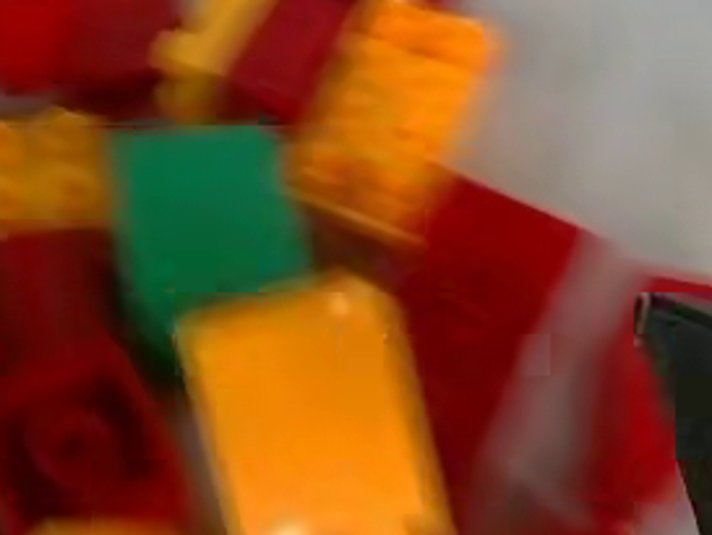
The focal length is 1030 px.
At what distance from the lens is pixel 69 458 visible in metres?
0.161

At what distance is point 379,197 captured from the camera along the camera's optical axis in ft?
0.633

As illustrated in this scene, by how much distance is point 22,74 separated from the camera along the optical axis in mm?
212

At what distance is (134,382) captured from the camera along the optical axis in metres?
0.166

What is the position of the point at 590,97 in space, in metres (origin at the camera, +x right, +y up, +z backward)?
(0.053, 0.039, -0.243)

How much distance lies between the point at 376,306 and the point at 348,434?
20 mm

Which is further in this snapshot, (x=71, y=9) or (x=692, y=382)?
(x=71, y=9)

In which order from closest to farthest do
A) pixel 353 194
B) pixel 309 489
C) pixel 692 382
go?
pixel 692 382 < pixel 309 489 < pixel 353 194

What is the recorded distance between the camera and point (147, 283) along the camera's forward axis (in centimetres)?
16.8

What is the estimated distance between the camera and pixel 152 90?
21.6cm

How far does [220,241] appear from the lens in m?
0.173

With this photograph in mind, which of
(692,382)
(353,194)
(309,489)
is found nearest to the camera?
(692,382)

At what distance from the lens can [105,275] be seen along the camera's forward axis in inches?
7.22

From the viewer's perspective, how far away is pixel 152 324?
0.169m

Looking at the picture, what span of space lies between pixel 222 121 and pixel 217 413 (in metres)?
0.077

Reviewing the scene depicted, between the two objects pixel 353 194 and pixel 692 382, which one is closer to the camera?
pixel 692 382

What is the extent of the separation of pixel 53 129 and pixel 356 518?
3.94 inches

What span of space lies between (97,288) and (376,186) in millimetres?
54

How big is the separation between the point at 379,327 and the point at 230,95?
6.7cm

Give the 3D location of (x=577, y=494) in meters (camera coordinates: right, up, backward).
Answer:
(0.040, -0.042, -0.195)

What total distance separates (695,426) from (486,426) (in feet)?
0.281

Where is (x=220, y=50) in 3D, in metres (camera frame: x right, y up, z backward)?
(-0.027, 0.042, -0.200)
